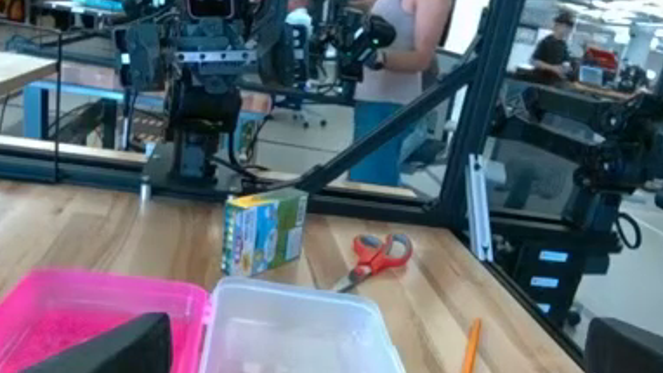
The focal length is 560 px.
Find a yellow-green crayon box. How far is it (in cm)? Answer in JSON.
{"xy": [264, 215], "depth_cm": 53.7}
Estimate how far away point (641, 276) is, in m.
3.09
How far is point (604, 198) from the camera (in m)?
0.84
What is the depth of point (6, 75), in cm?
48.7
